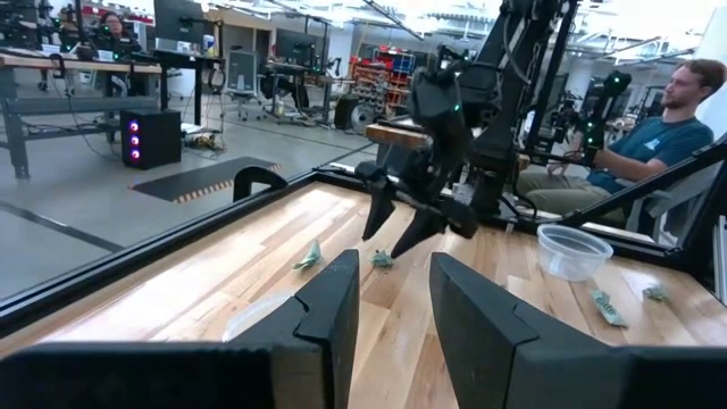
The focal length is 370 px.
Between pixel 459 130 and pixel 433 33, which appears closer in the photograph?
pixel 459 130

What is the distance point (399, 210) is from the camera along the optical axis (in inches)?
28.95

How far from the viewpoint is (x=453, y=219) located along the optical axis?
45.0 cm

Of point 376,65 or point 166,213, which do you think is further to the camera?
point 376,65

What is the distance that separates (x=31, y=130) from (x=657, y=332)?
4.197m

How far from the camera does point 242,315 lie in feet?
0.959

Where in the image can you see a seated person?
(666, 125)

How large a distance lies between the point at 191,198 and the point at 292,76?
2704 millimetres

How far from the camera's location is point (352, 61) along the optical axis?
453.5 centimetres

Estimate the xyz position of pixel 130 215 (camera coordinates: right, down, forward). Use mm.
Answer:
(-1436, 46, 2219)

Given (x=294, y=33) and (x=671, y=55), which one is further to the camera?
(x=294, y=33)

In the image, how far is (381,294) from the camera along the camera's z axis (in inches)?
17.53

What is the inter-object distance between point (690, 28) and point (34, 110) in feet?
19.198

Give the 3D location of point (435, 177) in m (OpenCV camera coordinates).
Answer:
(0.088, -0.038, 0.466)

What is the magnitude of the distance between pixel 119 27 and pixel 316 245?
11.204ft

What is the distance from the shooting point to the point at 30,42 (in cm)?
245.5

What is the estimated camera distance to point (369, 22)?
4.537 m

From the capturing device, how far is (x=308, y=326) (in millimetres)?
64
